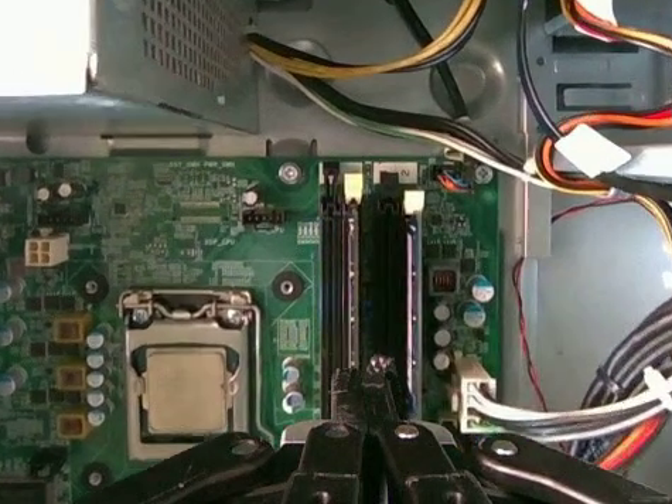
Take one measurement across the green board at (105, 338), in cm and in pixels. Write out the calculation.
Real size ~ 12.5 cm
Opposite edges: (102, 159), (108, 476)
Size in pixels = sqrt((108 - 102)**2 + (476 - 159)**2) = 317 px
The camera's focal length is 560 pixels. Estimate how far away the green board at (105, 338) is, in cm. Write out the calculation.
Depth = focal length * real size / size in pixels = 560 * 12.5 / 317 = 22.1 cm
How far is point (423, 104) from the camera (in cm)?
22.5
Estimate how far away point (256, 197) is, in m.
0.206
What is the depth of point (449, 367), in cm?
20.7
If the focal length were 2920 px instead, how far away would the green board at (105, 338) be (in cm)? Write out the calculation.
Depth = focal length * real size / size in pixels = 2920 * 12.5 / 317 = 115.1 cm
